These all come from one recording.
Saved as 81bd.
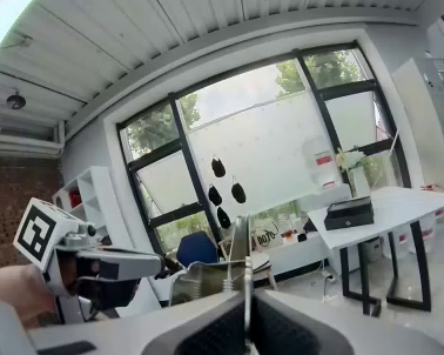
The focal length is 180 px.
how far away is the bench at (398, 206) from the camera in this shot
Around 0.64 m.
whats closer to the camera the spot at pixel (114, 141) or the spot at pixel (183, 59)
That's the spot at pixel (183, 59).
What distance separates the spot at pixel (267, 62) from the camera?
It's roughly 2.11 m from the lens.
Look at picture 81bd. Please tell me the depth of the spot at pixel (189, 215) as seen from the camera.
Looks like 2.30 m.
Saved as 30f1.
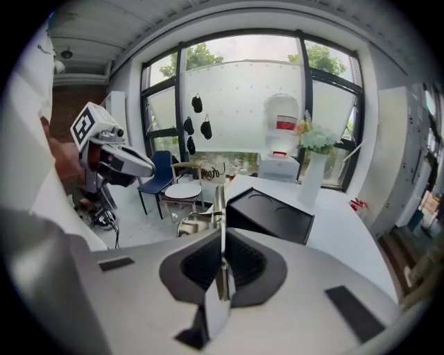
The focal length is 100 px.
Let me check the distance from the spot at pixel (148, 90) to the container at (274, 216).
I get 2.51 m.
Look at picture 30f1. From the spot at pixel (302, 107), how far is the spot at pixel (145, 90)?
Somewhere around 2.57 m.
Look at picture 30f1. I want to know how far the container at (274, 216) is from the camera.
About 0.27 m from the camera.
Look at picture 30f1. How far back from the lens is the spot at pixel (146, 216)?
The spot at pixel (146, 216) sits about 1.24 m away.
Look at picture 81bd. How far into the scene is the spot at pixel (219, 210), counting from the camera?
The camera is 2.20 m from the spot at pixel (219, 210).
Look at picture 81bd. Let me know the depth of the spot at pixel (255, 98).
Its depth is about 2.16 m.
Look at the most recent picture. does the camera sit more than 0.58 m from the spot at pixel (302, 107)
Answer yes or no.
Yes
